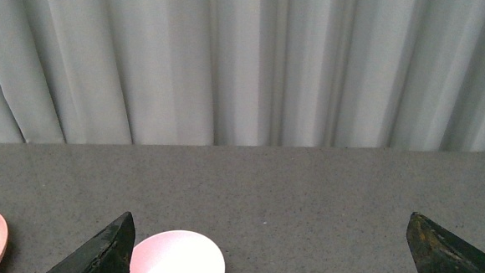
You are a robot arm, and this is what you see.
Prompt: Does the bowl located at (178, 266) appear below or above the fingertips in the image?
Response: The bowl located at (178, 266) appears below the fingertips in the image.

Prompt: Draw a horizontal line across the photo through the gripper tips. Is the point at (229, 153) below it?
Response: No.

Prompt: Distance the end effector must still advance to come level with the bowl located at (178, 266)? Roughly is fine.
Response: Around 22 cm to go.

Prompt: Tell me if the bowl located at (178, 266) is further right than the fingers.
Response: no

